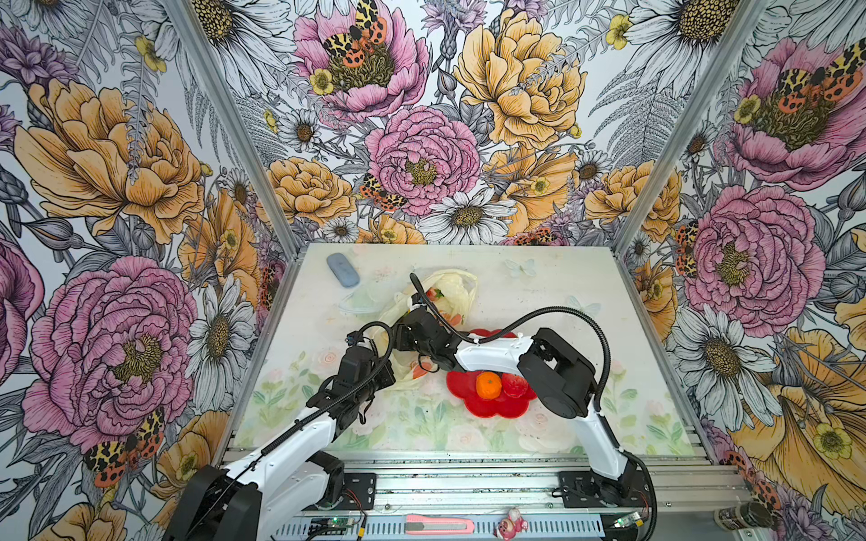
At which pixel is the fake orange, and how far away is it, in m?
(489, 385), 0.866 m
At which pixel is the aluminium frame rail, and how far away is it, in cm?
(404, 479), 78.9 cm
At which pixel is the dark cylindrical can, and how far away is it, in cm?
(753, 513), 64.1 cm
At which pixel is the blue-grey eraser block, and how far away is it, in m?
(338, 263), 1.156 m
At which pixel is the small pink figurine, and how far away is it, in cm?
(508, 528), 69.0 cm
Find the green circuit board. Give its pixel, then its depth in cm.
(320, 527), 73.8 cm
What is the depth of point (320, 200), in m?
1.123
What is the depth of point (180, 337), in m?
0.741
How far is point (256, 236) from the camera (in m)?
1.045
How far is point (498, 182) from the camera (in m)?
1.073
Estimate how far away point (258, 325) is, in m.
1.061
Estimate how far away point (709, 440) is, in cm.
86.5
